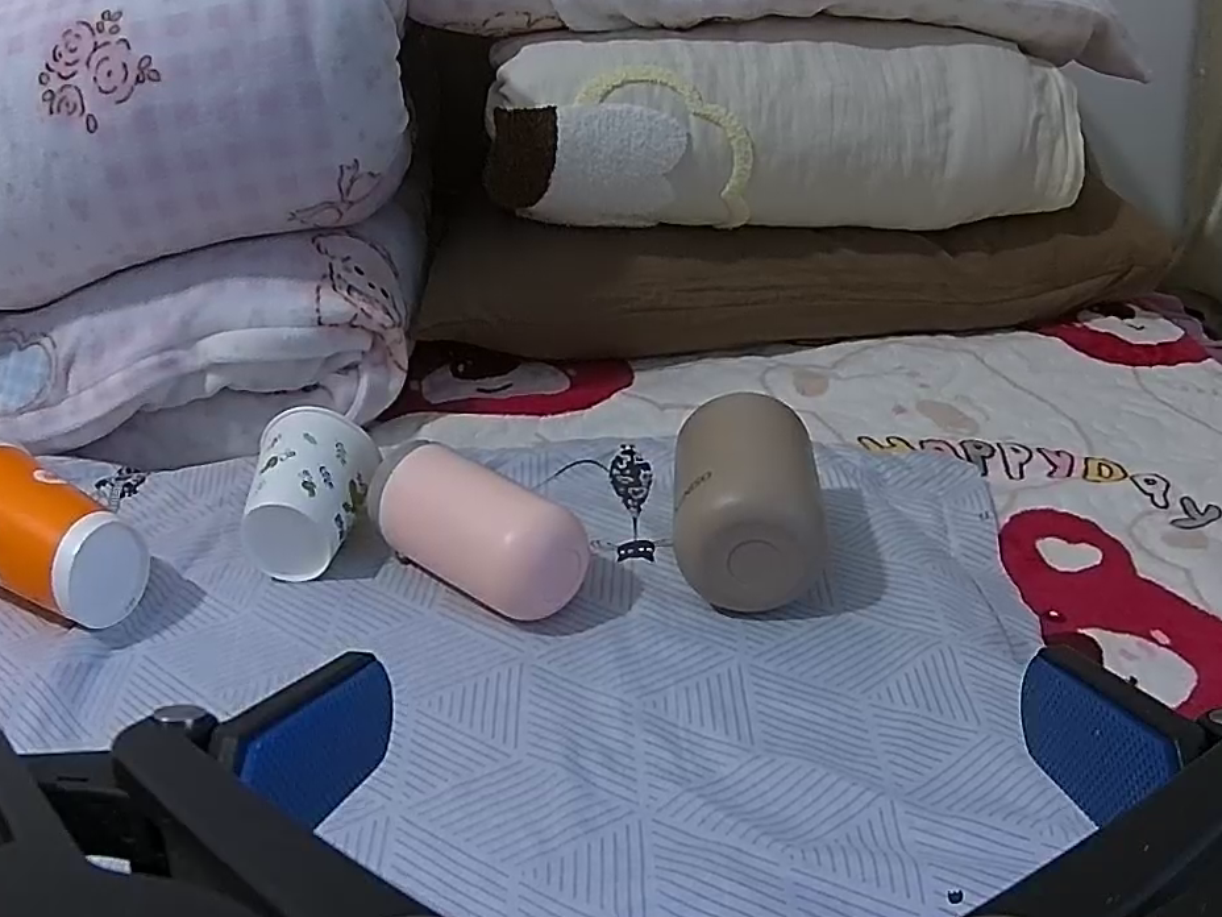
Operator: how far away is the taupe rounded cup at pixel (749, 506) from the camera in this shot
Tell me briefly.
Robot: Estimated at 45 centimeters.
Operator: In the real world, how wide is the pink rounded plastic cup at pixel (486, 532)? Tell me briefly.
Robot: Probably around 6 centimeters.
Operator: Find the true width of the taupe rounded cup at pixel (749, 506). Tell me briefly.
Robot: That'd be about 7 centimeters.
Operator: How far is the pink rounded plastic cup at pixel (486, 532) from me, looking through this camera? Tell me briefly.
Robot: About 46 centimeters from the camera.
